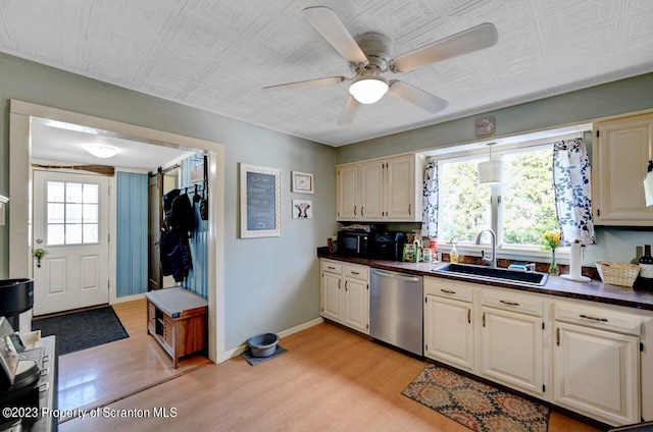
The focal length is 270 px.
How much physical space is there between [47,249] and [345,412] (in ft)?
15.7

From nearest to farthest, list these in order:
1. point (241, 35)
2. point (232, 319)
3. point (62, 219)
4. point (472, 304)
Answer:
point (241, 35), point (472, 304), point (232, 319), point (62, 219)

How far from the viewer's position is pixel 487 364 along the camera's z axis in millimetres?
2289

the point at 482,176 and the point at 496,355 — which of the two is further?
the point at 482,176

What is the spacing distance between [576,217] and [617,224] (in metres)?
0.31

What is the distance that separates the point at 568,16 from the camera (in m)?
1.40

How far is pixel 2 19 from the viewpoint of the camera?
142cm

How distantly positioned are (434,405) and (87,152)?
16.3ft

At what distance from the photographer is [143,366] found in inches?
103

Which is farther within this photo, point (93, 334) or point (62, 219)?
point (62, 219)

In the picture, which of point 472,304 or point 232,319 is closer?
point 472,304

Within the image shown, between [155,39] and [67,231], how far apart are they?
412 cm

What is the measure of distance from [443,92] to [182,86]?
2108 millimetres

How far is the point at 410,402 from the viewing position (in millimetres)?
2111

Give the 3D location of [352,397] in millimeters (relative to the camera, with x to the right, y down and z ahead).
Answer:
(210, 1468, 2191)

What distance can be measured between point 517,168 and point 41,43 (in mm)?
3876

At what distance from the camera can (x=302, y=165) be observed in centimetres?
352

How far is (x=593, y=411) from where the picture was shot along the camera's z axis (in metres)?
1.83

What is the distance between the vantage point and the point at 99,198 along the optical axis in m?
4.42

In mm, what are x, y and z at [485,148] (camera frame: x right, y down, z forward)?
(1711, -732, 2934)

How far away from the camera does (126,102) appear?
84.4 inches

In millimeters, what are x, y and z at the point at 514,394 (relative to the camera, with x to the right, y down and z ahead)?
(1502, 1429, 2170)

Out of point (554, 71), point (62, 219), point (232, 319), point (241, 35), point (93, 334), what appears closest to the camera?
point (241, 35)
